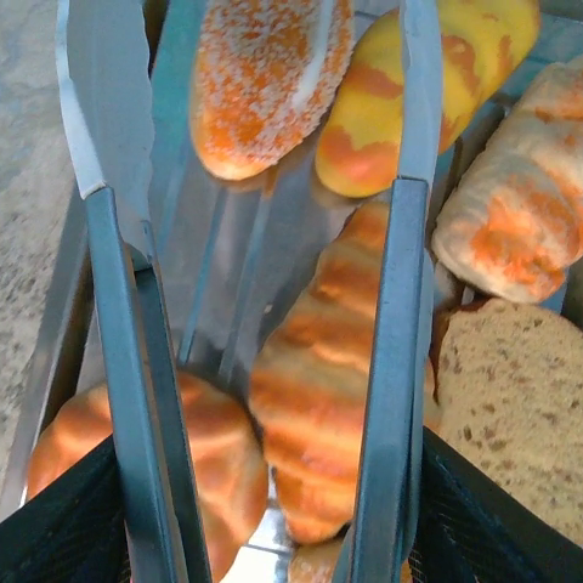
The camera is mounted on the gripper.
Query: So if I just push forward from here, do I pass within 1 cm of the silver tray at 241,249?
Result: No
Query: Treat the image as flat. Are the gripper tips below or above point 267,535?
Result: Above
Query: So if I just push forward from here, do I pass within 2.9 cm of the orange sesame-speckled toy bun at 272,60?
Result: No
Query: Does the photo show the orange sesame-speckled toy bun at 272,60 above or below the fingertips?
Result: Above
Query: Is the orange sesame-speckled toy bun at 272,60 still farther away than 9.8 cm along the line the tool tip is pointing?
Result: Yes
